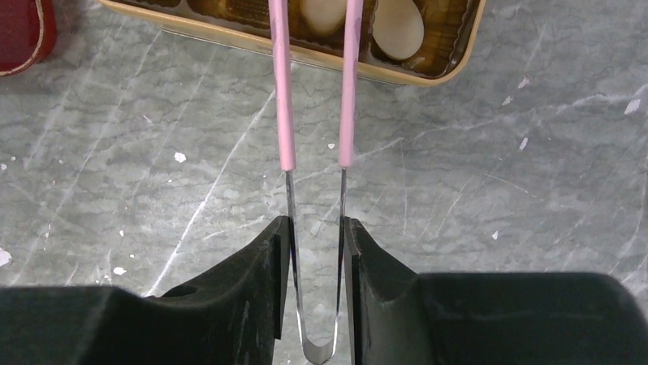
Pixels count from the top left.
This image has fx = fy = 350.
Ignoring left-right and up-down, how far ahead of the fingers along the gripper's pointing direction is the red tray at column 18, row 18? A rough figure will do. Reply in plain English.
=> Looking down the gripper's axis, the fingertips are behind the red tray at column 18, row 18 by 12 cm.
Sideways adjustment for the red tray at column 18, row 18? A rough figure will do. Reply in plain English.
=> The left/right displacement of the red tray at column 18, row 18 relative to the tool tip is 17 cm left.
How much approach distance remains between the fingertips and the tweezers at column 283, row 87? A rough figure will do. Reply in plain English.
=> The forward distance from the fingertips along the gripper's pointing direction to the tweezers at column 283, row 87 is 3 cm.
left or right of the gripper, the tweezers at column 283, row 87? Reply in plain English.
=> Aligning the TCP with the tweezers at column 283, row 87 requires a shift to the left.
